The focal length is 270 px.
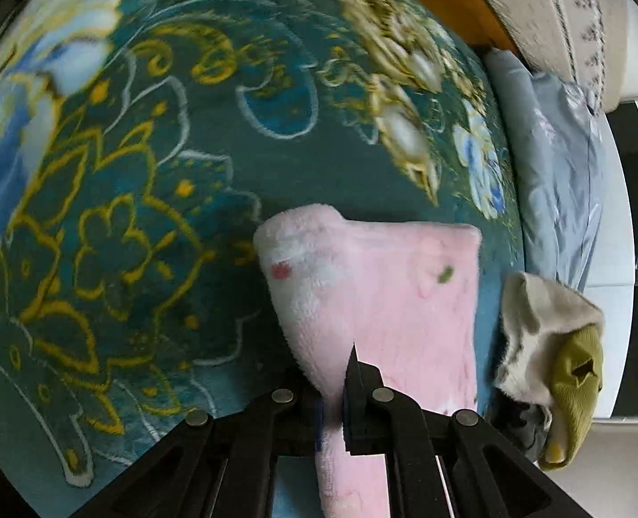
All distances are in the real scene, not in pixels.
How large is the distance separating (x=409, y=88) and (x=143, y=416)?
0.327 metres

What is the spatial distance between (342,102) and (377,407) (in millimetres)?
183

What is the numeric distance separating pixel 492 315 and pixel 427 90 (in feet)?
0.972

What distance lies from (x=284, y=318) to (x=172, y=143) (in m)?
0.088

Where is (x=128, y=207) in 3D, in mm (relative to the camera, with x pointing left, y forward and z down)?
(75, 88, -21)

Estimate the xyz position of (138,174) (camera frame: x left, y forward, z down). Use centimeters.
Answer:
(7.3, 9.0, -3.5)

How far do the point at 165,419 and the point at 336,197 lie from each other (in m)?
0.144

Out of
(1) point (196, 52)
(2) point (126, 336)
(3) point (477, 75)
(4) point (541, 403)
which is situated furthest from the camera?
(3) point (477, 75)

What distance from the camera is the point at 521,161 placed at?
17.61 inches

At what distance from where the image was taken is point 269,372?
0.120 m

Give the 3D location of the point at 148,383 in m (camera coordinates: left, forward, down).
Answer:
(0.069, 0.086, 0.049)

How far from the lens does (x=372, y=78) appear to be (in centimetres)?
19.5

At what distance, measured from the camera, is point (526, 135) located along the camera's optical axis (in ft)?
1.397

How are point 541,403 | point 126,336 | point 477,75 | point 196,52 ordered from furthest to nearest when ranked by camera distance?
point 477,75 > point 541,403 > point 196,52 > point 126,336

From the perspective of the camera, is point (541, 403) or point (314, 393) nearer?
point (314, 393)

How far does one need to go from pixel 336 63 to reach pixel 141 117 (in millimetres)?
149

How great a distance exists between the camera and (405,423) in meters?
0.062

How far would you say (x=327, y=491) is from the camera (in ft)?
0.337

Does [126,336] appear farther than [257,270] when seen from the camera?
No

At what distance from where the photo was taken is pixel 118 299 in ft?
0.272

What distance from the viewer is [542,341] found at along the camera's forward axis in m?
0.299

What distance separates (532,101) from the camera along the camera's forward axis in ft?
1.329
